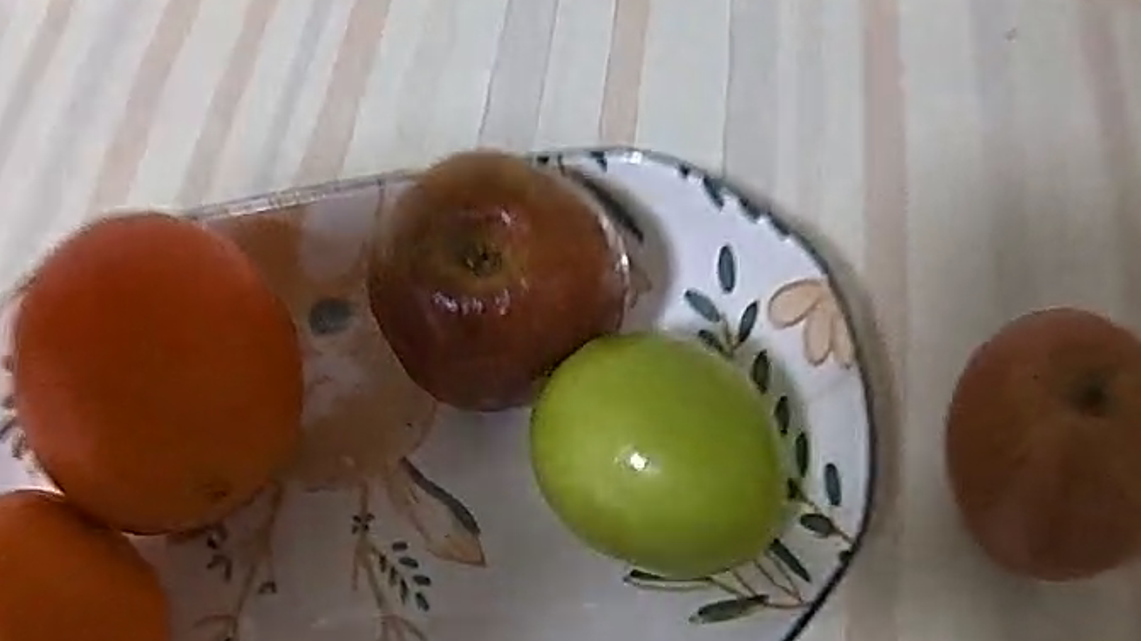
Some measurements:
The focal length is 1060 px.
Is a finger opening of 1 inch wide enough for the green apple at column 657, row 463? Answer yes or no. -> no
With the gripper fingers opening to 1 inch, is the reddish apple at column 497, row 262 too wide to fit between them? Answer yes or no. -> yes
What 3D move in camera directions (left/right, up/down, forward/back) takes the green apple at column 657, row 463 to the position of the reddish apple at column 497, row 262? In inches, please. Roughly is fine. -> 1 inch left, 2 inches up and 1 inch forward
